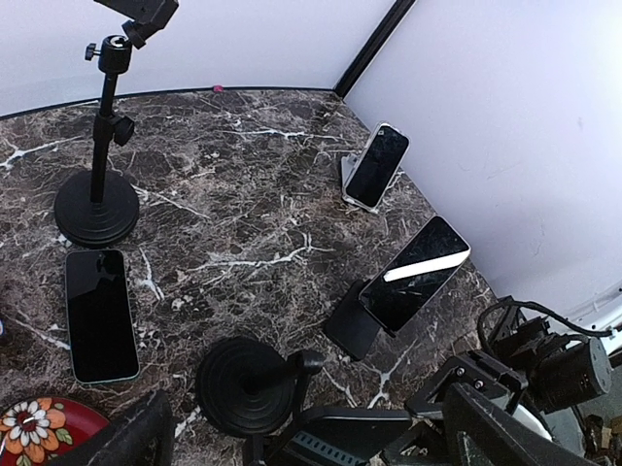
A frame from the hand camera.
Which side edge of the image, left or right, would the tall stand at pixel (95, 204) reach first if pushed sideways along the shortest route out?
Left.
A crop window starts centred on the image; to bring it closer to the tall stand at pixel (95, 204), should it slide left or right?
Left.
